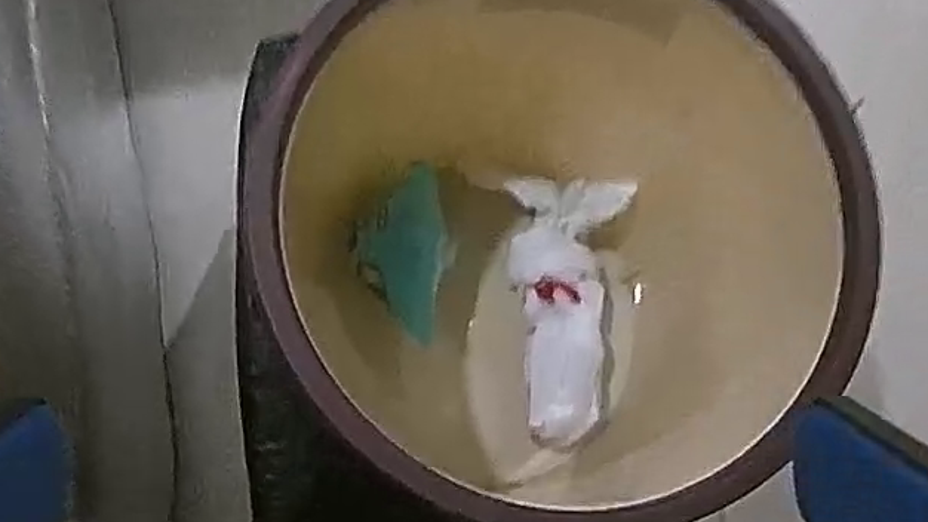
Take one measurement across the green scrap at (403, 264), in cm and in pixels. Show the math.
Real size: about 8.7 cm
Endpoints: (403, 175), (403, 332)
Size in pixels = 332 - 175 = 157 px
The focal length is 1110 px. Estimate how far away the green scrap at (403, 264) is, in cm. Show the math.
Depth = focal length * real size / size in pixels = 1110 * 8.7 / 157 = 61.5 cm
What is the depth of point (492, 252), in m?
0.646
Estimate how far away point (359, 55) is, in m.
0.455
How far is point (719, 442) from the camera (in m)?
0.430
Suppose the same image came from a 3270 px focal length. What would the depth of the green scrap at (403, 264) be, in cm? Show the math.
Depth = focal length * real size / size in pixels = 3270 * 8.7 / 157 = 181.2 cm
